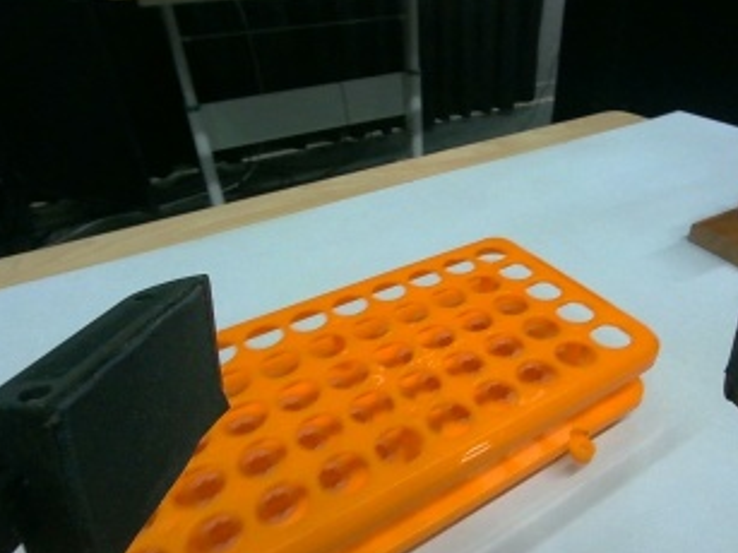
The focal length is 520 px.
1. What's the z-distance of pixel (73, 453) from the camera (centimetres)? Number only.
6
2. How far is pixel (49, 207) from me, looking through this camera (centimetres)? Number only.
195
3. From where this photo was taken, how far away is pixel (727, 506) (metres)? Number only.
0.21
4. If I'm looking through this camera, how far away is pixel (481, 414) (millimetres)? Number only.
200
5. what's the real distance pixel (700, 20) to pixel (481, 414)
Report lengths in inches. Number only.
48
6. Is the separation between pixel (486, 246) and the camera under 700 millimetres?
Yep
